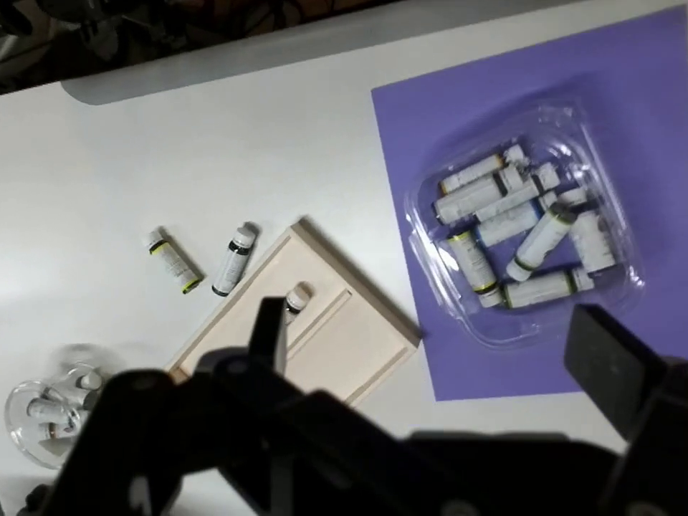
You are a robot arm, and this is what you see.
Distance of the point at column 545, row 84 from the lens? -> 46.3 centimetres from the camera.
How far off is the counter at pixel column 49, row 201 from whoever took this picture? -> Around 63.6 centimetres.
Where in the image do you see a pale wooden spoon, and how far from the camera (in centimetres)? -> I don't see any pale wooden spoon in this image.
